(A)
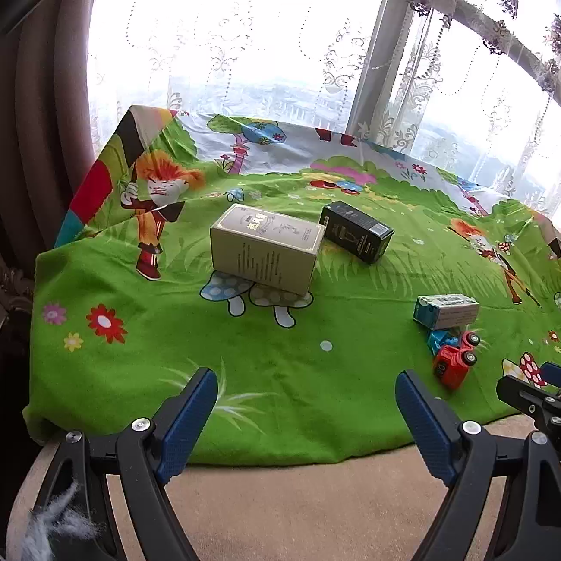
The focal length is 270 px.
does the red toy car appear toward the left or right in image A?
Right.
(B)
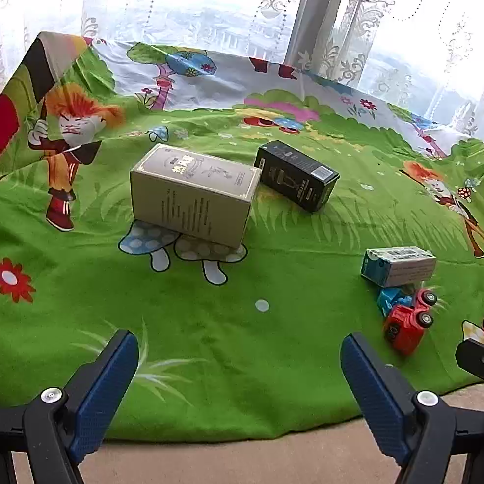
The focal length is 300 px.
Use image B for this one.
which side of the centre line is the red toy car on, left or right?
Right.
